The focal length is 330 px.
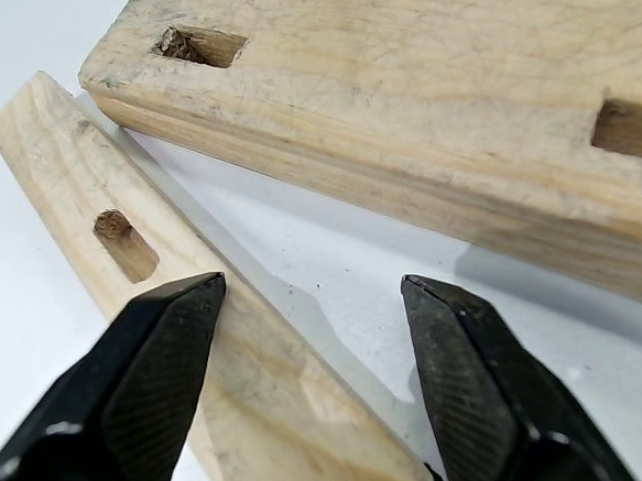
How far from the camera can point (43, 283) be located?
138 millimetres

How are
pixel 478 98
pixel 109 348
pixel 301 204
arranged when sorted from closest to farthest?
pixel 109 348
pixel 478 98
pixel 301 204

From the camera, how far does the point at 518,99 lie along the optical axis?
0.269ft

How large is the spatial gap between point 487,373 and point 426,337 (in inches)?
0.84

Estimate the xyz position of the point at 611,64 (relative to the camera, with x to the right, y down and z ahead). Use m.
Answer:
(0.067, -0.041, 0.080)

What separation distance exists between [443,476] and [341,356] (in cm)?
4.0

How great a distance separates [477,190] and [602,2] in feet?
0.20

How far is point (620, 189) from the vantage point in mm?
68

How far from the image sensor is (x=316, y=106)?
99 mm

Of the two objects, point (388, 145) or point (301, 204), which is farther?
point (301, 204)

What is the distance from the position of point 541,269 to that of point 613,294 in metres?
0.02

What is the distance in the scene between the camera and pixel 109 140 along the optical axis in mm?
140

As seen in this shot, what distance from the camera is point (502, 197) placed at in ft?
0.25

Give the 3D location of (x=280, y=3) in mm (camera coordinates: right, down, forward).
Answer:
(-14, -79, 119)

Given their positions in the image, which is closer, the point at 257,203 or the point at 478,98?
the point at 478,98

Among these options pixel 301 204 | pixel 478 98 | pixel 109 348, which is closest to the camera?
pixel 109 348

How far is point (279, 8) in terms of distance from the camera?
0.12m

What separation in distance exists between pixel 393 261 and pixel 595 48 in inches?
2.82

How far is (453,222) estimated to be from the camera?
0.316 feet

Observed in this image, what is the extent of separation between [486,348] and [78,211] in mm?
139

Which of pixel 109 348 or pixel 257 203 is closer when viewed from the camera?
pixel 109 348

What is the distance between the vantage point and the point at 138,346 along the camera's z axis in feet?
0.20

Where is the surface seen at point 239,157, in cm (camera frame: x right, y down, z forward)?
(-3.1, -3.1, 13.0)
